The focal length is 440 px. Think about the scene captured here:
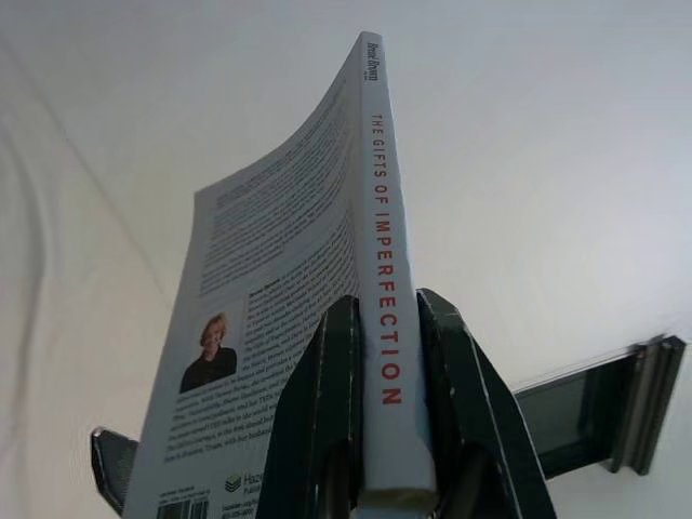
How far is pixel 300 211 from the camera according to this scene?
0.182 metres

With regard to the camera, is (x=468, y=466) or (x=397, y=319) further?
(x=397, y=319)

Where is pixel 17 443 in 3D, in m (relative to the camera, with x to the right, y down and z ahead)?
(-0.390, 0.218, 0.516)

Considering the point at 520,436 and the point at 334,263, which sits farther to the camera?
the point at 334,263

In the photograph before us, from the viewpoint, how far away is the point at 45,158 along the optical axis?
0.850 m

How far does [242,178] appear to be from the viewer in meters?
0.226

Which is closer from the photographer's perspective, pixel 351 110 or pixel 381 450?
pixel 381 450

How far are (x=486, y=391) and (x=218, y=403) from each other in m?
0.095

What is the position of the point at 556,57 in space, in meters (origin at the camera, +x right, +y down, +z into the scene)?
(0.399, -0.388, 0.853)

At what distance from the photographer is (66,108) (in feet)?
2.779

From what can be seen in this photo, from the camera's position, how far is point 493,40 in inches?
32.32

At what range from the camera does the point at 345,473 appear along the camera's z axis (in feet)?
0.199

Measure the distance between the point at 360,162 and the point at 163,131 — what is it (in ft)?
2.882

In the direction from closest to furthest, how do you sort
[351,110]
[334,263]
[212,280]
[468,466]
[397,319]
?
1. [468,466]
2. [397,319]
3. [334,263]
4. [351,110]
5. [212,280]

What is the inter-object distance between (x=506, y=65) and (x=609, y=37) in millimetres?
209

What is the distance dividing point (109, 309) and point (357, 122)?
0.863m

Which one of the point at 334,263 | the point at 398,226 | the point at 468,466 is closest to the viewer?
the point at 468,466

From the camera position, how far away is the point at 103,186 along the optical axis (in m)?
0.920

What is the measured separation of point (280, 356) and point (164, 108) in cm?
87.1

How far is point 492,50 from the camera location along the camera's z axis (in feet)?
2.714

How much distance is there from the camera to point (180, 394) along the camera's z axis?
147mm

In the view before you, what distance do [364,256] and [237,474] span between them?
71mm

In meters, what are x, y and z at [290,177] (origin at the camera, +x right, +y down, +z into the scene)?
(-0.027, -0.036, 0.201)
